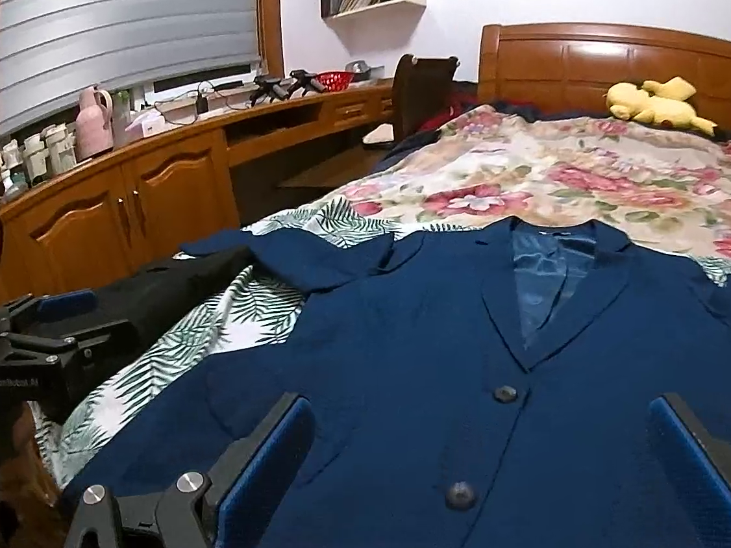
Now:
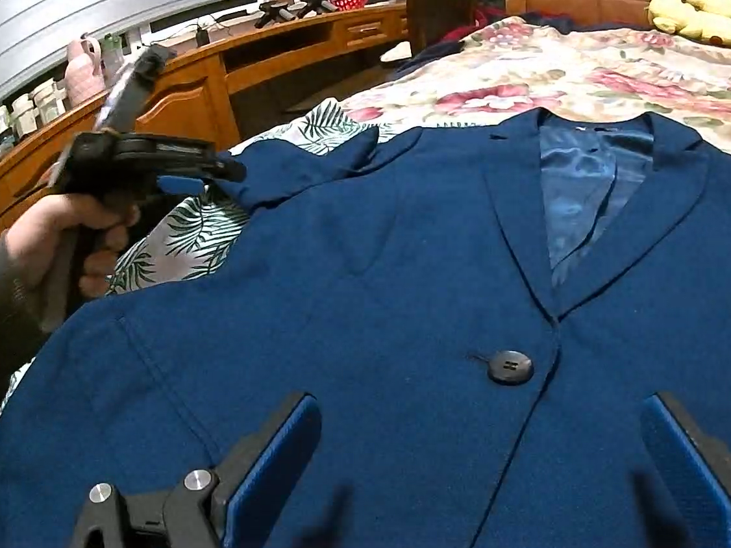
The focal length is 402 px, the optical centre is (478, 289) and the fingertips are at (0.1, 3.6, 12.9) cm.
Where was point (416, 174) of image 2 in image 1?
[429, 274]
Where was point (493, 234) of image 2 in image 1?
[486, 318]
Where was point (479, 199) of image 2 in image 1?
[474, 294]
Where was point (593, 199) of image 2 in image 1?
[550, 292]
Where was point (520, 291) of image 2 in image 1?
[502, 352]
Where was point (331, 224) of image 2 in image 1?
[371, 309]
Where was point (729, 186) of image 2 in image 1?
[646, 277]
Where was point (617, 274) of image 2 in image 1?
[568, 340]
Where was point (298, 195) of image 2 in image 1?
[345, 285]
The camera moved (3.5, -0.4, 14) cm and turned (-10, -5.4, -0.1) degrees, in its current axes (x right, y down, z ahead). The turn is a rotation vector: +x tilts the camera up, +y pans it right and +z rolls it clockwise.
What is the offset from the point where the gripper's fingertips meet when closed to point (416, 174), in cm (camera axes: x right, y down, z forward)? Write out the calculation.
Match in image 1: (429, 274)
Lens distortion: small
With the camera's turn undone = (429, 274) rotated by (10, 5.4, 0.1) degrees = (467, 203)
Shift in x = 467 - 416 = 51 px
Pixels from centre = 467 - 478 = -11 px
Depth = (focal length * move right - pixels from centre * move ahead) / shift = (402 * 3.5 - (-11) * 14) / 51 = (1407 - (-154)) / 51 = 1561 / 51 = 30.6 cm
Right of the camera ≈ -4.9 cm
Down from the camera ≈ -9.1 cm
Offset = (right, down, depth) - fingertips = (-4.9, -9.1, 30.6) - (0.1, 3.6, 12.9) = (-5.0, -12.7, 17.7) cm
Between the fingers? no
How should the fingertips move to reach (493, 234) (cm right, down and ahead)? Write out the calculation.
Match in image 1: (486, 318)
Lens distortion: small
With the camera's turn undone = (486, 318) rotated by (10, 5.4, 0.1) degrees = (524, 248)
Shift in x = 524 - 493 = 31 px
Pixels from centre = 524 - 478 = 46 px
Depth = (focal length * move right - pixels from centre * move ahead) / shift = (402 * 3.5 - 46 * 14) / 31 = (1407 - 644) / 31 = 763 / 31 = 24.6 cm
Right of the camera = (x - centre x) * depth / focal length = (493 - 478) * 24.6 / 402 = 0.9 cm
Down from the camera = (y - centre y) * depth / focal length = (234 - 289) * 24.6 / 402 = -3.4 cm
Offset = (right, down, depth) - fingertips = (0.9, -3.4, 24.6) - (0.1, 3.6, 12.9) = (0.8, -7.0, 11.7) cm
Between the fingers? no
